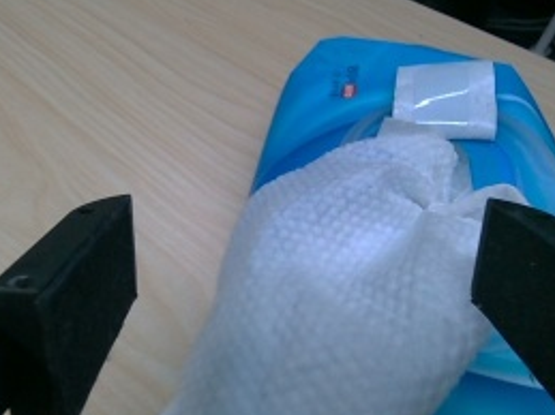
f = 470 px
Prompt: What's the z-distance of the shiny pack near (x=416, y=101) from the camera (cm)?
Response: 18.1

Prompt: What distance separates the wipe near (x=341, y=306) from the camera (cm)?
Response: 11.6

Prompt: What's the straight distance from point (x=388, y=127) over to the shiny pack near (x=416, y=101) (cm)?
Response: 2.5

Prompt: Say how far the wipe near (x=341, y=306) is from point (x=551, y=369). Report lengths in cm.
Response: 4.7

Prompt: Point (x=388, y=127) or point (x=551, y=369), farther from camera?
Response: point (x=388, y=127)

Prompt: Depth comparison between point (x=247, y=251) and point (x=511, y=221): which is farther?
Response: point (x=247, y=251)

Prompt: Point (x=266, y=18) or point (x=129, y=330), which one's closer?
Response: point (x=129, y=330)

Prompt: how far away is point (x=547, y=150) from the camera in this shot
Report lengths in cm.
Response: 17.8

